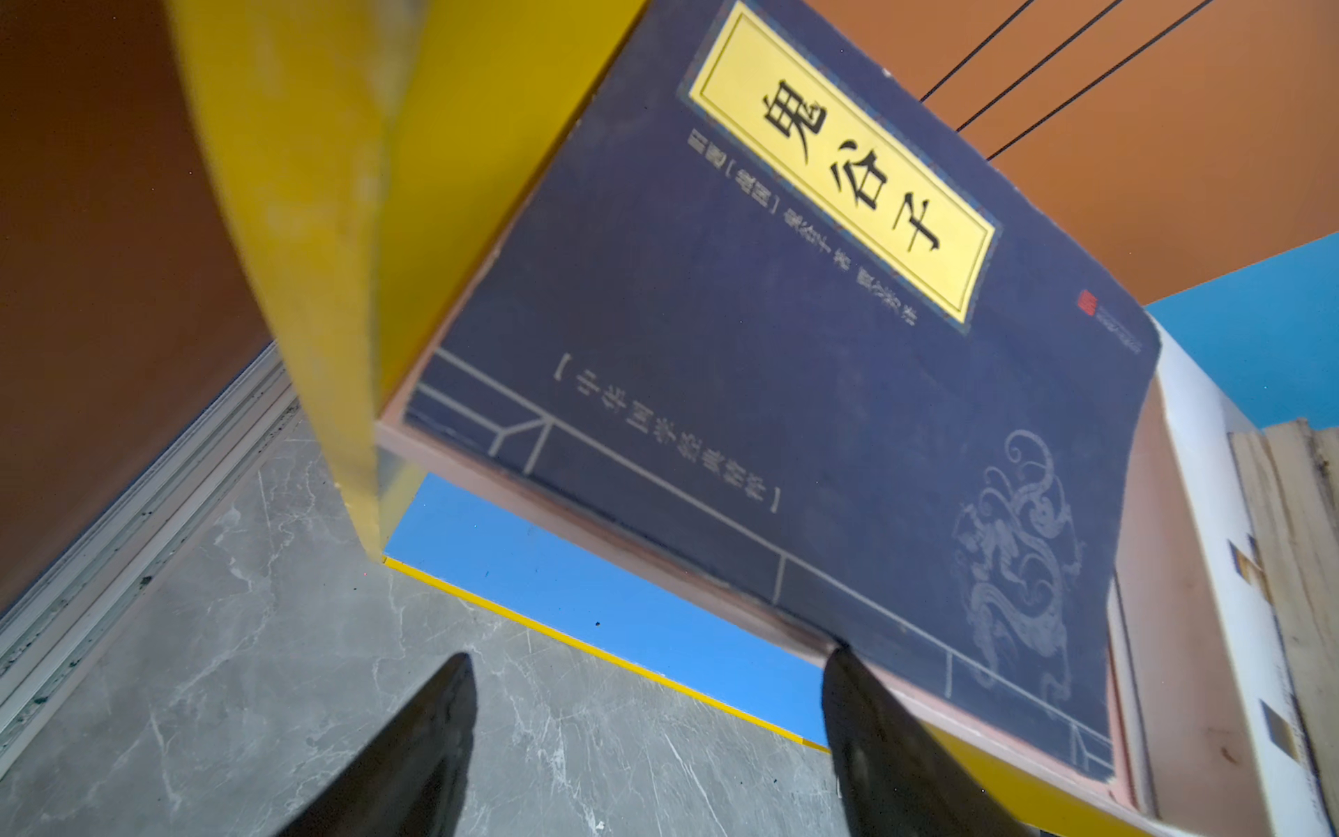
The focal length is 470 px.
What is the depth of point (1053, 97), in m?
0.34
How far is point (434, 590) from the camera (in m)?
0.42
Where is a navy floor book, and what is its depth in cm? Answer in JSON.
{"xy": [783, 341], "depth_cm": 10.4}
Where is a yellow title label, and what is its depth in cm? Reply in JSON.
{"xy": [760, 88], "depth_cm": 11.5}
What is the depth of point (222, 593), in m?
0.36
